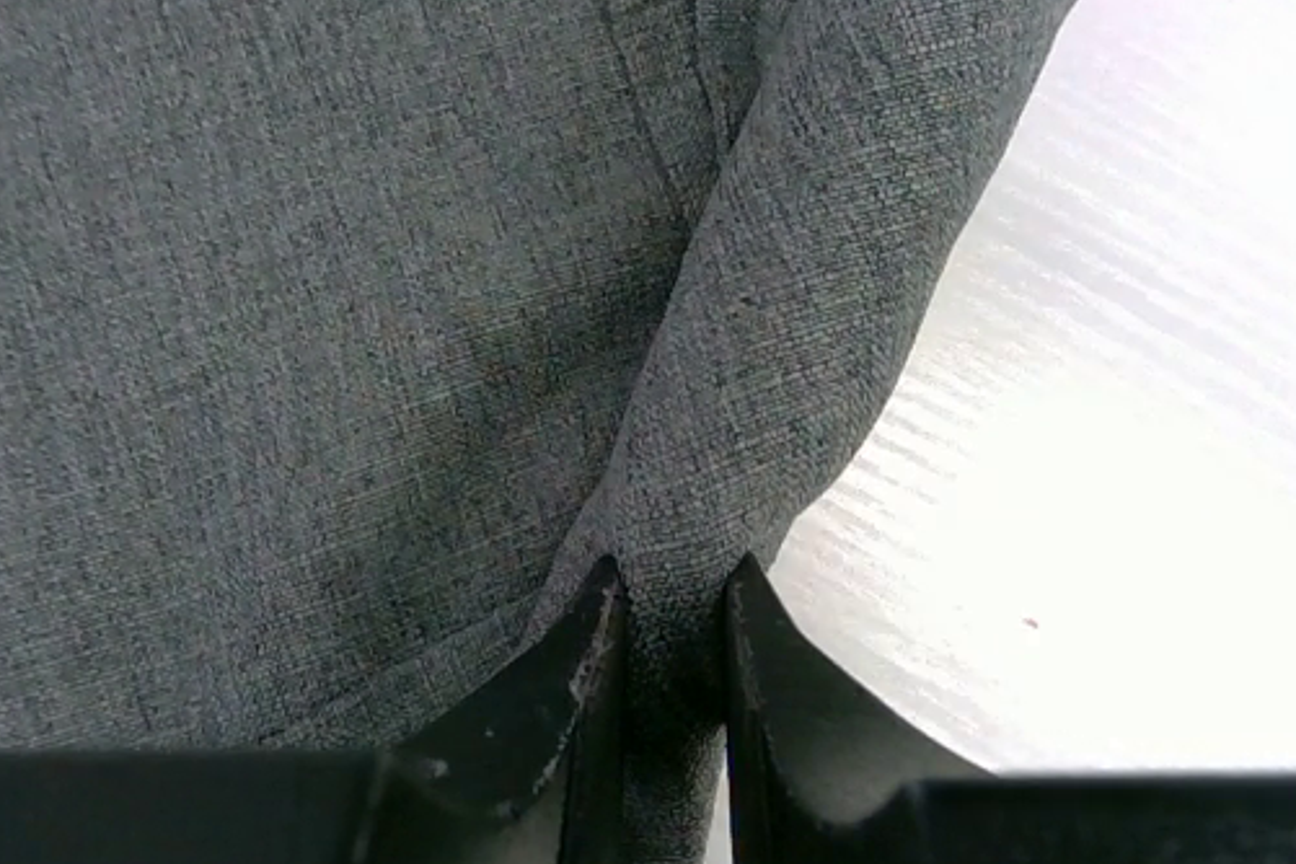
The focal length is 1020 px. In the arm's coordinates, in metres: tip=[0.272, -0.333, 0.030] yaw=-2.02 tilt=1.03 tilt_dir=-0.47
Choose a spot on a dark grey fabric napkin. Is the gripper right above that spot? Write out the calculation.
Dark grey fabric napkin: pixel (384, 226)
Spot straight below the gripper: (670, 578)
Gap right in the picture ~ -0.047 m
Gap up in the picture ~ 0.059 m
Picture right, in the arm's axes = (cos(yaw), sin(yaw)) = (cos(-2.02), sin(-2.02)) = (-0.434, -0.901)
Picture up, in the arm's axes = (-sin(yaw), cos(yaw)) = (0.901, -0.434)
Move = gap right * picture right + gap up * picture up = -0.047 * (-0.434, -0.901) + 0.059 * (0.901, -0.434) = (0.074, 0.017) m
New position = tip + move = (0.272, -0.333) + (0.074, 0.017) = (0.346, -0.316) m
Length of the move = sqrt(0.074**2 + 0.017**2) = 0.076 m
Lined up (within 0.02 m)? 0.076 >= 0.02, so no
